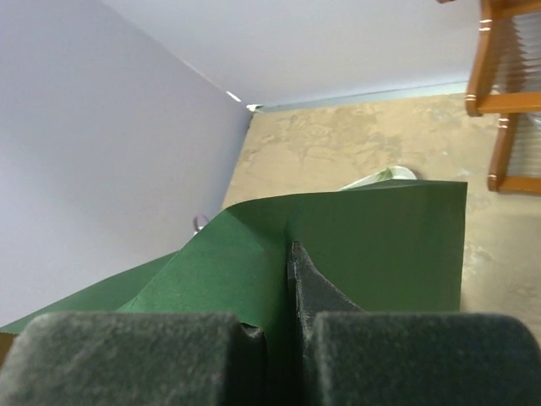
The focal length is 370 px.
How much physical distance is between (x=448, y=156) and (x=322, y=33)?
284mm

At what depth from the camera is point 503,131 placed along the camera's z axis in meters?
0.474

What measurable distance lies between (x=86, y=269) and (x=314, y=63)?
0.615 metres

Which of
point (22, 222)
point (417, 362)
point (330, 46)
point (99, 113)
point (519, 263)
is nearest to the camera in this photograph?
point (417, 362)

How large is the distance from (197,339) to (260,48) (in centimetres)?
73.9

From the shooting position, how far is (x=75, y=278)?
29.57 inches

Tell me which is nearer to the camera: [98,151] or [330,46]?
[330,46]

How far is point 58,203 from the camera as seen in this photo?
720 mm

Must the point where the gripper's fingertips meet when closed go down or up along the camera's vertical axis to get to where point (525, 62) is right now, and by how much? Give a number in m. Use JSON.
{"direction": "up", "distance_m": 0.170}

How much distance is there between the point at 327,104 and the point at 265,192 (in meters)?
0.234

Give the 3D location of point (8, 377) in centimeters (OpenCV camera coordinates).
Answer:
(-2.3, 1.5, 3.2)

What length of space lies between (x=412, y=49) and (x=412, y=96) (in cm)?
10.3

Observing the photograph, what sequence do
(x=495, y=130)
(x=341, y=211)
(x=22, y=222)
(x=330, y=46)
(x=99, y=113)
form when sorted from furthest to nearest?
(x=99, y=113)
(x=22, y=222)
(x=330, y=46)
(x=495, y=130)
(x=341, y=211)

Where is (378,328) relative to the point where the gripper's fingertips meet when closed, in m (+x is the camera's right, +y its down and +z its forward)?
(0.003, -0.006, -0.116)

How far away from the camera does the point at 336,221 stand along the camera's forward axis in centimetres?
15.8

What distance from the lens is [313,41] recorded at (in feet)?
2.052

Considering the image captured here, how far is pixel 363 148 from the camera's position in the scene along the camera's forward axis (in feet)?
2.226

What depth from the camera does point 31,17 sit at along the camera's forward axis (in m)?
0.666

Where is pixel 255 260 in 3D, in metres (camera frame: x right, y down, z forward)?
(-0.004, 0.017, 0.107)

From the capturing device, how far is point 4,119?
65.2cm

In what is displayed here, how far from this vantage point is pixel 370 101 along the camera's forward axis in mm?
705

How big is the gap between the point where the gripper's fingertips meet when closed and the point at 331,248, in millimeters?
20

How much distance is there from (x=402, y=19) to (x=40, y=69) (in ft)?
2.065

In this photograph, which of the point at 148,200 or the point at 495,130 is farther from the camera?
the point at 148,200

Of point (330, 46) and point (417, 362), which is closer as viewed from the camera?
point (417, 362)

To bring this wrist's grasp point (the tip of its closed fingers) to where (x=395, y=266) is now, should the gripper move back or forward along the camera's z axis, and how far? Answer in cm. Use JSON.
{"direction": "forward", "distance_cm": 3.6}

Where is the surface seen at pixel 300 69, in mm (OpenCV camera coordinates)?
(61, -267, 734)
